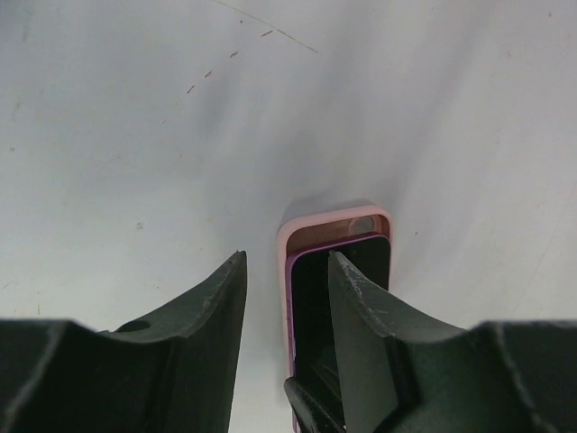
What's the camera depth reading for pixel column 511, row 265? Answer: 28.7 centimetres
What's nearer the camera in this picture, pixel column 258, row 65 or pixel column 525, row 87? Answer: Pixel column 258, row 65
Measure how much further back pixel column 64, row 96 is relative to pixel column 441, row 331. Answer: 8.0 centimetres
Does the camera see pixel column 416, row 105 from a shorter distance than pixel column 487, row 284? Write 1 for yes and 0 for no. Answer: 1
